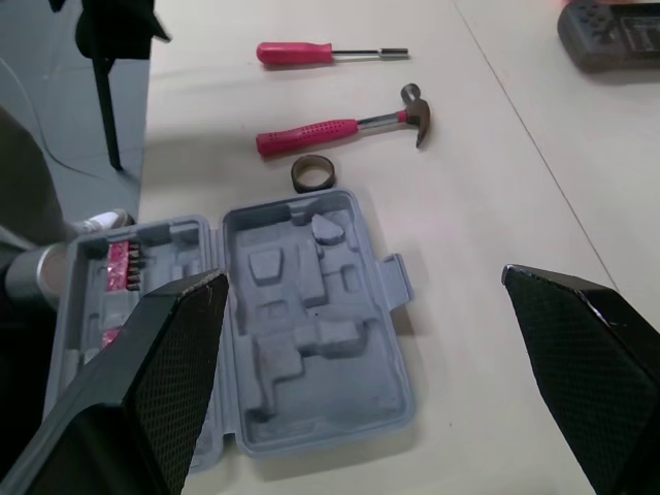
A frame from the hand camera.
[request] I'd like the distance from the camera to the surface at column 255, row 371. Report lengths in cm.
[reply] 28.6 cm
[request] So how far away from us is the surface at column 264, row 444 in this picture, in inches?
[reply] 10.2 in
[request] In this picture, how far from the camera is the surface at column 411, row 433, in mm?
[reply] 269 mm
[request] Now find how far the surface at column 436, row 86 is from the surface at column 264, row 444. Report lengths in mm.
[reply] 392 mm
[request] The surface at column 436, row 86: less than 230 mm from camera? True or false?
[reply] false
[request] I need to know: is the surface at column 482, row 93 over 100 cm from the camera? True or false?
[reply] false
